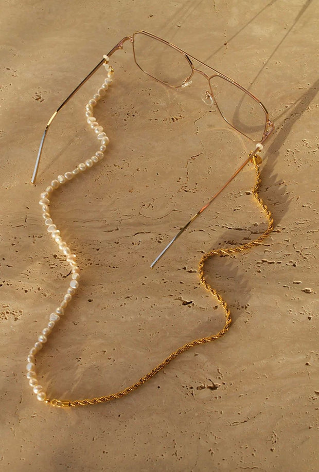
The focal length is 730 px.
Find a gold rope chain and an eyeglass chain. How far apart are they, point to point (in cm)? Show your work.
Gold rope chain: pixel (210, 289), depth ~ 52.9 cm
Eyeglass chain: pixel (75, 269), depth ~ 54.0 cm
Difference across the image ~ 10.0 cm
Depth difference = 54.0 - 52.9 = 1.1 cm
Total distance = sqrt(difference across the image**2 + depth difference**2) = sqrt(10.0**2 + 1.1**2) = 10.1 cm
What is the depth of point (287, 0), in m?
0.656
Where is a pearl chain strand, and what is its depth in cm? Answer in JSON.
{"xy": [57, 233], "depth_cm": 55.4}
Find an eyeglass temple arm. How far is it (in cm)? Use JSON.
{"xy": [67, 100], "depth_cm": 59.4}
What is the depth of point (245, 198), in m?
0.564
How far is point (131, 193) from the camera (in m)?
0.571
